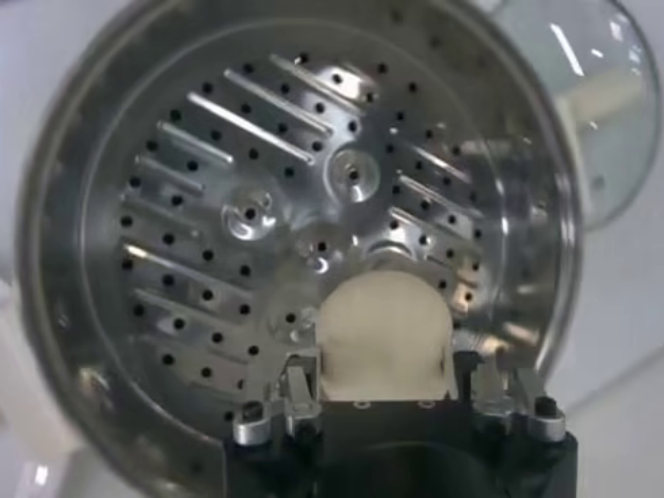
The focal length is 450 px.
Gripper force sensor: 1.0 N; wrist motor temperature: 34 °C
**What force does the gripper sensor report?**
The gripper force sensor reports 1.0 N.

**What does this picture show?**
A wrist or gripper camera looks down into a round metal steamer with a perforated base, with a cream rounded piece at the front of the gripper and a clear lid off to the right.

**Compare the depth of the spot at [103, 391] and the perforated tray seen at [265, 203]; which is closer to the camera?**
The spot at [103, 391].

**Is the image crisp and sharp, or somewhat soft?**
The image is somewhat soft and blurry.

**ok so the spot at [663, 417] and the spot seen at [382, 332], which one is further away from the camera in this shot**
The spot at [663, 417].

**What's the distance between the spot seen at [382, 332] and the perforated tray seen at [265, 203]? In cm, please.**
About 11 cm.

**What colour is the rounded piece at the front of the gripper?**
Cream or off-white

